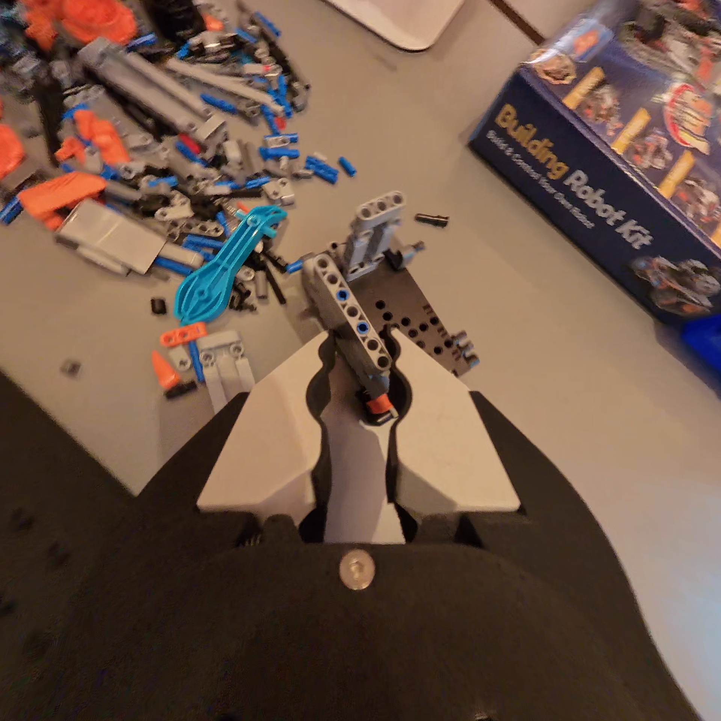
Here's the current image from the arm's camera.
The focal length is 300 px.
### Tell me the distance from the camera to the surface at <585, 264>. Give it in cm. Tell me briefly.
The depth of the surface at <585, 264> is 25.0cm.

### Ranking the surface at <436, 23> and the surface at <177, 284> by distance from the camera, which comes out farther? Use a full sentence.
When the surface at <436, 23> and the surface at <177, 284> are compared by camera distance, the farther is the surface at <436, 23>.

### How much larger is the depth of the surface at <429, 5> than that of the surface at <183, 414>? Give it in cm. Use a full sentence.
The surface at <429, 5> sits deeper in the scene than the surface at <183, 414>, by 10.9cm.

### How far back from the lens is the surface at <607, 24>? Give it in cm. Use a full sentence.
Along the camera's viewing axis, the surface at <607, 24> is 22.6cm out.

